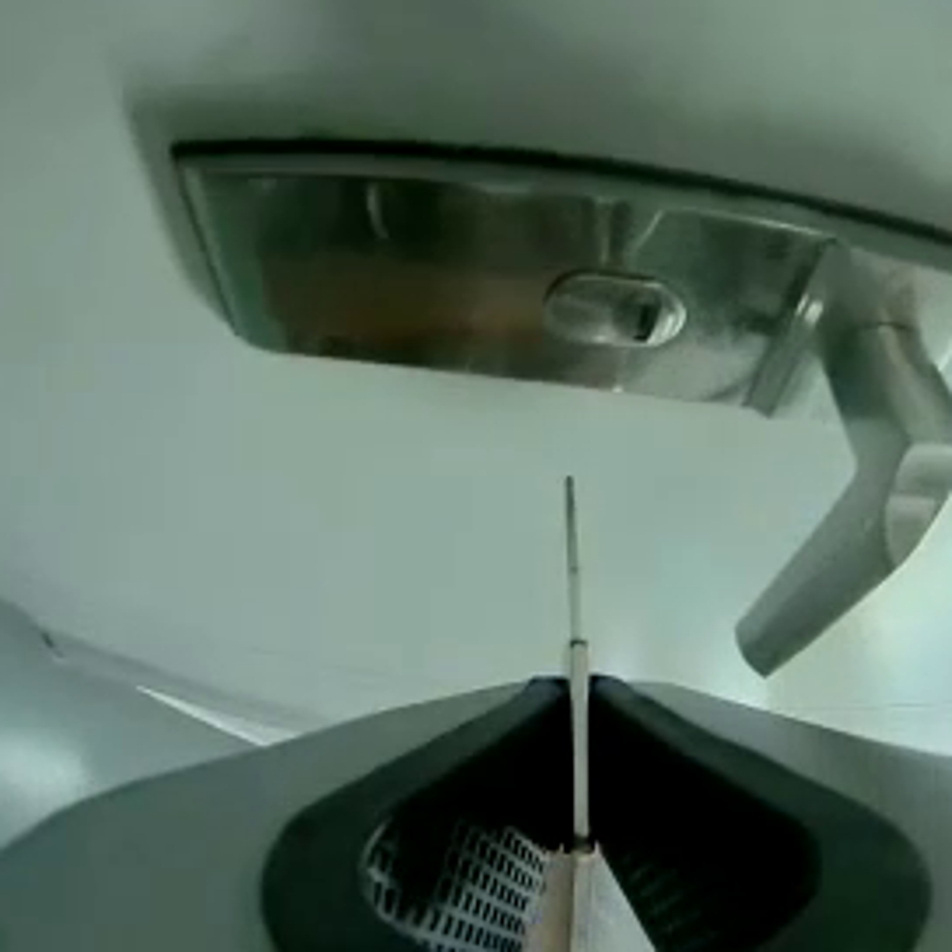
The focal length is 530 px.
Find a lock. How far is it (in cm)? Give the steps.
Pixel: (610, 313)
Opposite edges: (544, 309), (684, 309)
Apparent size = 684 - 544 = 140 px
True size ≈ 3.8 cm
Distance from the camera = focal length × true size / apparent size = 530 × 3.8 / 140 = 14.4 cm
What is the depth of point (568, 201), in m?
0.120
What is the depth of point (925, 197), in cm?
11.6
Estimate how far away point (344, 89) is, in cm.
11.0
